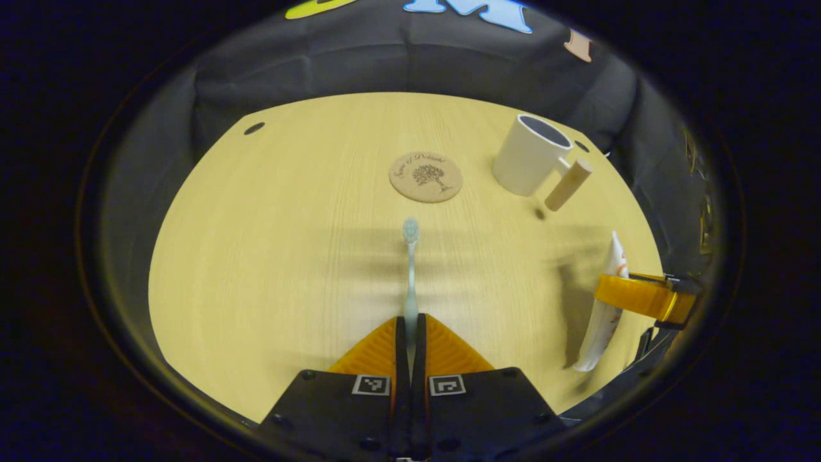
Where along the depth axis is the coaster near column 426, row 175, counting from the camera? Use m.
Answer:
The coaster near column 426, row 175 sits 0.268m from the camera.
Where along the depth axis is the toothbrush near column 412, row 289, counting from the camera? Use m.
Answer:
The toothbrush near column 412, row 289 sits 0.167m from the camera.
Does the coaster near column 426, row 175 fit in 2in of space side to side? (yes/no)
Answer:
no
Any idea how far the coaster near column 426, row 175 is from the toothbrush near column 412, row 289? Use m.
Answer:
The distance of the coaster near column 426, row 175 from the toothbrush near column 412, row 289 is about 0.178m.
